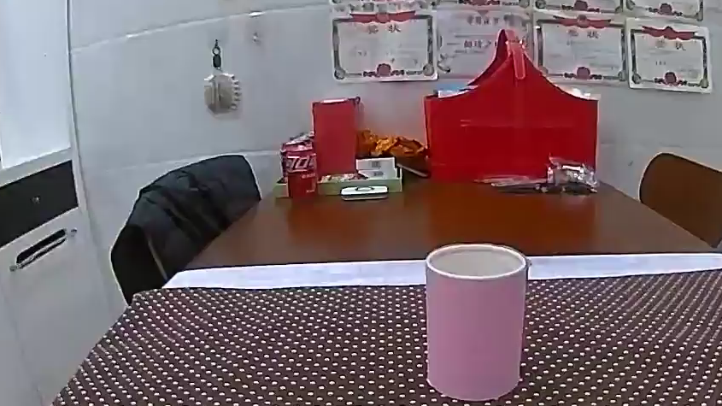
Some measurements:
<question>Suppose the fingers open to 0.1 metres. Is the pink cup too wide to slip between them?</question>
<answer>nope</answer>
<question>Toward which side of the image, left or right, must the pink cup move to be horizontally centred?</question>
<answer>left</answer>
